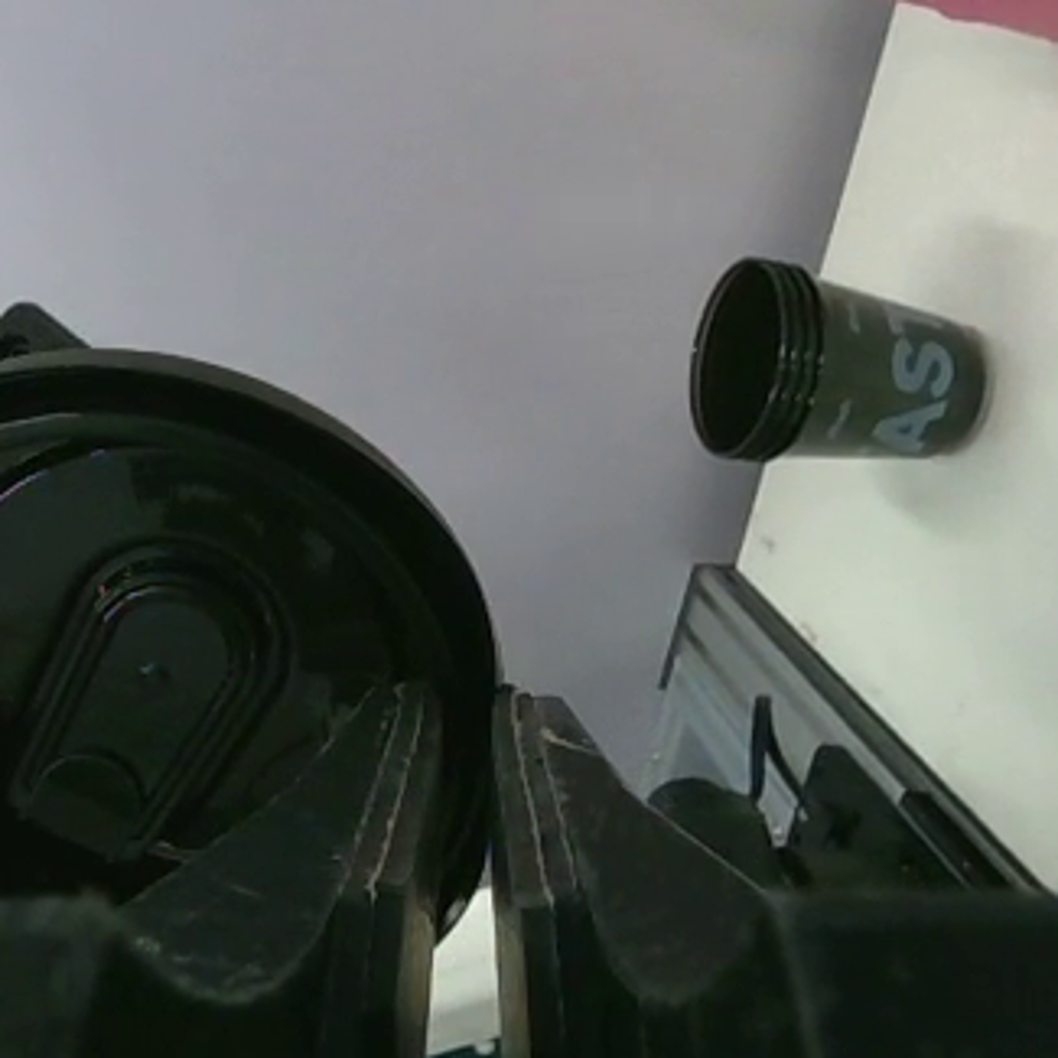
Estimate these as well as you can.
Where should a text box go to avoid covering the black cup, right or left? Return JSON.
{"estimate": "left"}
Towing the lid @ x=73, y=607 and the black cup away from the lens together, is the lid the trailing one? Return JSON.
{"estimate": "yes"}
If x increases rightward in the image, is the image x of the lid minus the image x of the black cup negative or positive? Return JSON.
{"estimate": "negative"}
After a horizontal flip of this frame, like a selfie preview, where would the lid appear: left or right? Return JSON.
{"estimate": "right"}
